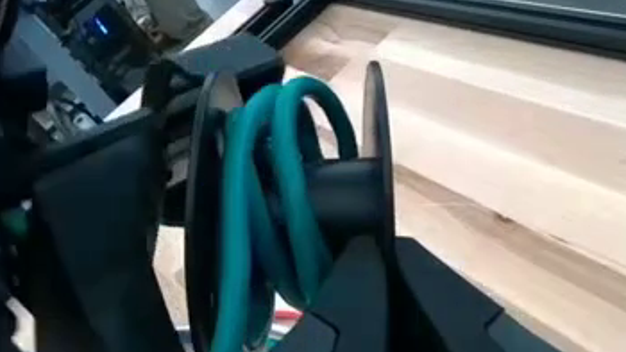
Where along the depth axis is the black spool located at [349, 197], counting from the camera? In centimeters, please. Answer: Around 11.2 cm.
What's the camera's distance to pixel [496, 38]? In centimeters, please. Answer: Around 46.1 cm.
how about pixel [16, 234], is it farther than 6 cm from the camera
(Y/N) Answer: Y.
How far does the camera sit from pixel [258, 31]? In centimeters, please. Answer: Around 64.9 cm.
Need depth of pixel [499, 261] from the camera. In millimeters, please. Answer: Around 327 mm.
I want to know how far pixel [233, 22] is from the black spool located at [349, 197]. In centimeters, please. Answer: Around 66.2 cm.
